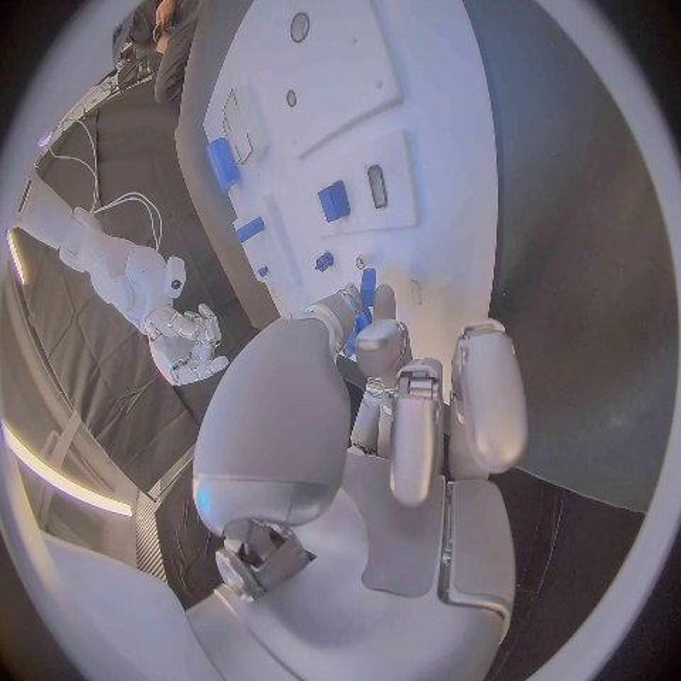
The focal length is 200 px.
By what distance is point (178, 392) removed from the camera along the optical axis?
893 mm

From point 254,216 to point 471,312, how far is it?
0.912 ft

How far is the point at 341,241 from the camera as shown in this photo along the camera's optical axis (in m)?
0.179

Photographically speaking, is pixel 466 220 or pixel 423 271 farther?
pixel 423 271

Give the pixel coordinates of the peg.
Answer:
(368, 294)

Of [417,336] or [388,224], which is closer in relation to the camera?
[388,224]

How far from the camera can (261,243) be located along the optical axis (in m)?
0.261

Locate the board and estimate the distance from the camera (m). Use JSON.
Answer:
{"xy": [426, 226], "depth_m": 0.118}

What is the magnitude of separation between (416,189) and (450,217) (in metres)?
0.026

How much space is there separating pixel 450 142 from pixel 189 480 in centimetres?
140.4

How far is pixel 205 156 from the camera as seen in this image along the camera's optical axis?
268 millimetres

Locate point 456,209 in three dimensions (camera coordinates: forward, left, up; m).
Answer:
(0.098, -0.069, 0.066)

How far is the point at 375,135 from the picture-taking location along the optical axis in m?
0.102

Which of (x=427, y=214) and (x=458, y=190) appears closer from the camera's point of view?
(x=458, y=190)

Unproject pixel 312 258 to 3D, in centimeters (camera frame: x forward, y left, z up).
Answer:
(22.4, 3.9, 8.1)

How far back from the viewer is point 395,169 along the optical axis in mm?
103

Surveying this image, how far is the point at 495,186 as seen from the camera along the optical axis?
7.5cm

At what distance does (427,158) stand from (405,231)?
0.154 ft

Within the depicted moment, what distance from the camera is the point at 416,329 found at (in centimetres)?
17.8
